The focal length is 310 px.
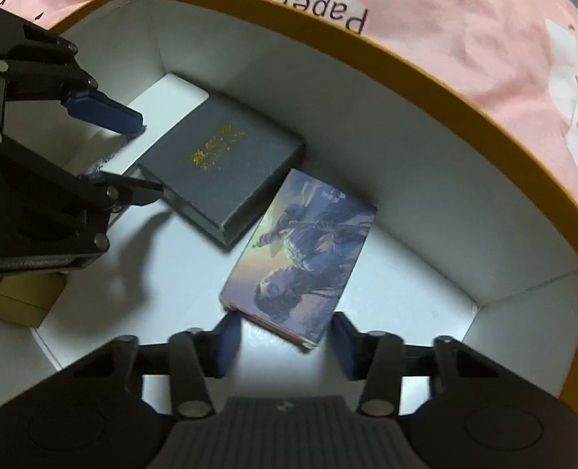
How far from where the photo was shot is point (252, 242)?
0.15m

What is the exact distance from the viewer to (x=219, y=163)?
0.571 feet

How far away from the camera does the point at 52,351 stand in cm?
15.2

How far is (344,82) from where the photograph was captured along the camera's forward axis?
5.19 inches

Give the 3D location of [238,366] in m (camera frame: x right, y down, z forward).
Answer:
(-0.029, 0.074, 0.164)

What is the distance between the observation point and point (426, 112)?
115 millimetres

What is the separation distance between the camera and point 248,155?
178 mm

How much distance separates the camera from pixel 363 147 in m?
0.16

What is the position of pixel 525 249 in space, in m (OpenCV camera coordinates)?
(0.119, 0.007, 0.124)

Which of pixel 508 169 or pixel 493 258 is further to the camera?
pixel 493 258

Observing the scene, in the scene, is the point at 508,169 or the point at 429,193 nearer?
the point at 508,169

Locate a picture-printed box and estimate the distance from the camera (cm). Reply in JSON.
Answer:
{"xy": [305, 255], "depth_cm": 15.0}

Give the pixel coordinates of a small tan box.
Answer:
[16, 301]

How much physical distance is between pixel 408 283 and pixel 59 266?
7.39 inches

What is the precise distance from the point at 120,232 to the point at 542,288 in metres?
0.25

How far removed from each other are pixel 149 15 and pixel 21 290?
0.635ft

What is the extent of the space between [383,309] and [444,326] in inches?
1.79

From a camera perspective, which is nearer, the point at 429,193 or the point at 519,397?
the point at 519,397

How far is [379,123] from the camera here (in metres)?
0.14
